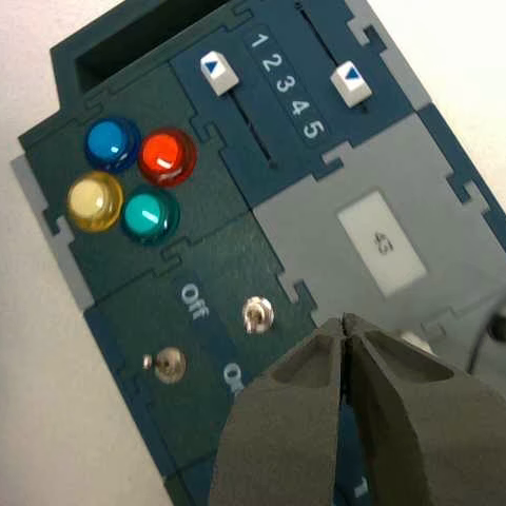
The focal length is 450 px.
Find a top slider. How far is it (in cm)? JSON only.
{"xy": [351, 85], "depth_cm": 21.8}
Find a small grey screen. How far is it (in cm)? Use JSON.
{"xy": [384, 242], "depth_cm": 22.5}
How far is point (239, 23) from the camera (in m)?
0.245
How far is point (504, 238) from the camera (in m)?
0.218
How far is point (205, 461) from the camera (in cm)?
22.6
